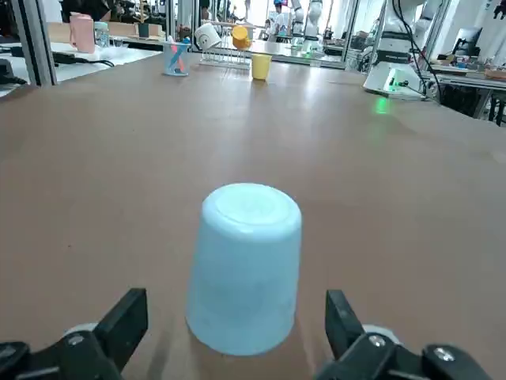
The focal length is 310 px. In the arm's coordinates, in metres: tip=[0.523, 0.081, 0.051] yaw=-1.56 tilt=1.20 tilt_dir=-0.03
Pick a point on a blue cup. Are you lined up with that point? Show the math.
Blue cup: at (247, 270)
Going straight down, the gripper lands at: (232, 361)
Offset right in the image ≈ 0.003 m
Offset up in the image ≈ 0.013 m
Image right, in the arm's axes = (cos(yaw), sin(yaw)) = (cos(-1.56), sin(-1.56)) = (0.011, -1.000)
Image up, in the arm's axes = (-sin(yaw), cos(yaw)) = (1.000, 0.011)
Move = offset right * image right + offset up * image up = 0.003 * (0.011, -1.000) + 0.013 * (1.000, 0.011) = (0.013, -0.003) m
Goal = tip + move = (0.523, 0.081) + (0.013, -0.003) = (0.536, 0.078) m
Length of the move = sqrt(0.013^2 + (-0.003)^2) = 0.013 m
Lined up (within 0.02 m)? 0.013 < 0.02, so yes
